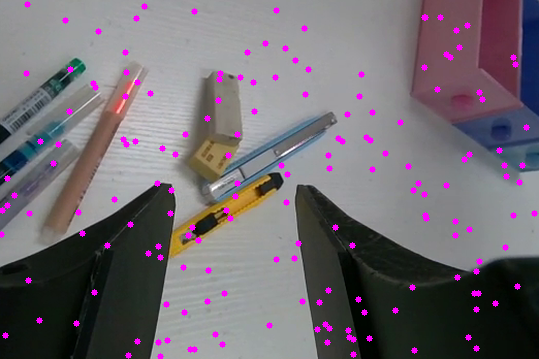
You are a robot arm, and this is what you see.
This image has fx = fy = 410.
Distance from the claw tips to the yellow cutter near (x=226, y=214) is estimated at 13.3 cm.
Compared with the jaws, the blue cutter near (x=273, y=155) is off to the right.
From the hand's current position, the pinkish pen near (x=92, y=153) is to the left.
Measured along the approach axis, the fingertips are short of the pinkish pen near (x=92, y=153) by 6.4 cm.
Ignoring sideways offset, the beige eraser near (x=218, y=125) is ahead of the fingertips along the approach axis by 9.8 cm.
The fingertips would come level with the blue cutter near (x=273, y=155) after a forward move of 10.7 cm.
